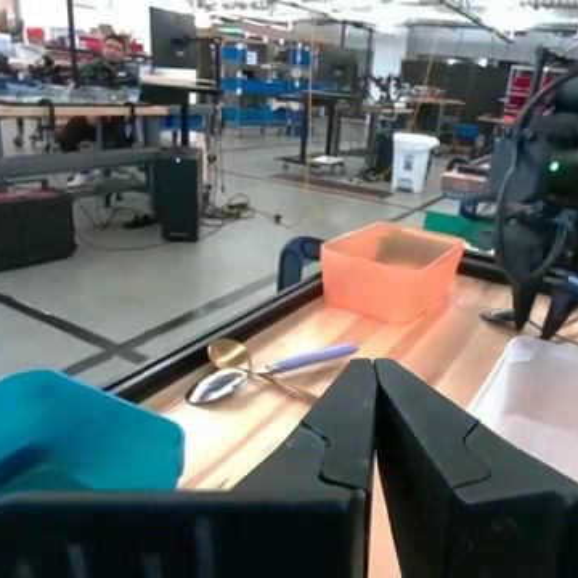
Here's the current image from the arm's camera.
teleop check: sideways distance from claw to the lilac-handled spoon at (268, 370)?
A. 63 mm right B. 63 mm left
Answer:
B.
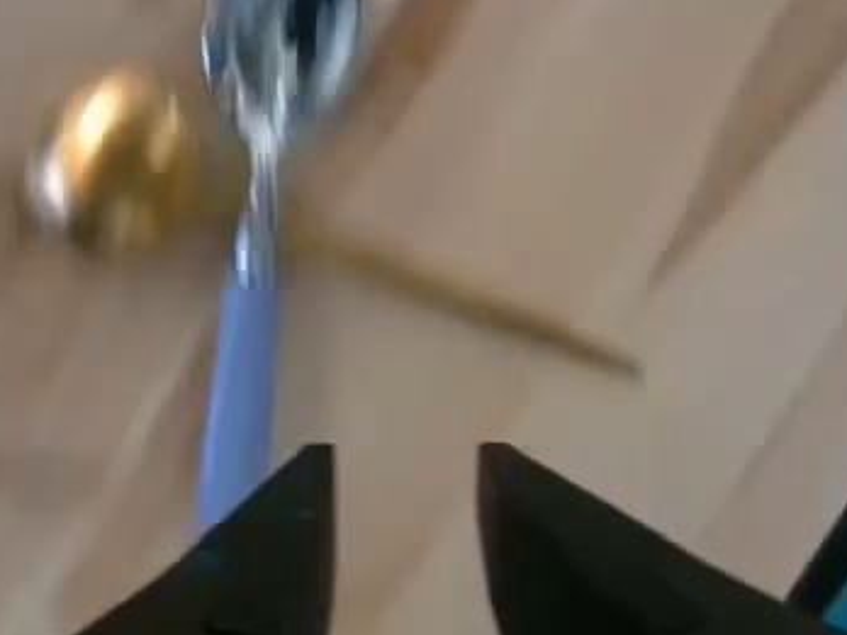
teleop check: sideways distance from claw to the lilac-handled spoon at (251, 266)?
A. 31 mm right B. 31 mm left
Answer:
B.
